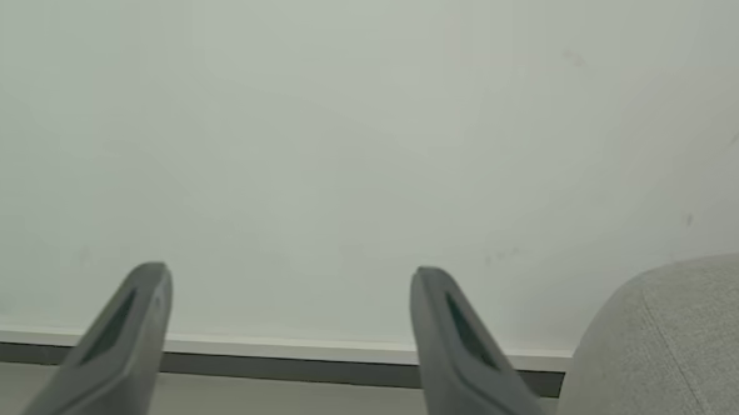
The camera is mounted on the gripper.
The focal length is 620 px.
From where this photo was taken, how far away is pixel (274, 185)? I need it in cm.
Roughly 73.8 cm.

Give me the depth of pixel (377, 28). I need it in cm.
65.2 cm.

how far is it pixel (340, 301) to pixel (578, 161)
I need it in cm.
33.0 cm or so.

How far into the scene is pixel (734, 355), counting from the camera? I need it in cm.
I'd estimate 36.2 cm.

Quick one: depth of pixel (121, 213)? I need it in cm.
Pixel (121, 213) sits about 77.5 cm away.

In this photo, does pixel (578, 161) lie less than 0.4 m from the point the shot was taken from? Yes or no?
no

